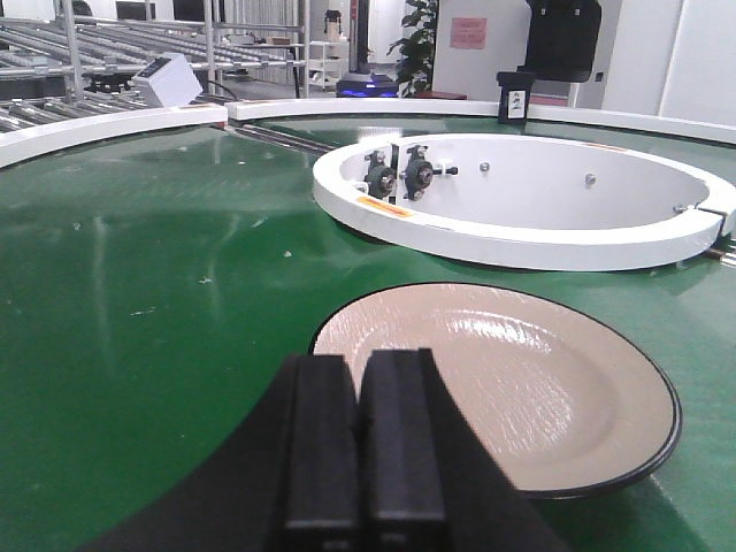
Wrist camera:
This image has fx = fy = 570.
(1) how far away is the point at (209,352) from the camera in this shot
Roughly is fine. Write numbers in words.
Solution: forty-two centimetres
(2) Give me the depth of the point at (408,510). Roughly is fine. Write numbers in words.
Solution: eight centimetres
(3) What is the distance between the camera and the point at (447,122)? Roughly is fine. Write numbers in words.
Solution: one hundred forty-five centimetres
(4) Report the depth value at the point at (48,415). Roughly is fine. Write numbers in words.
Solution: thirty-five centimetres
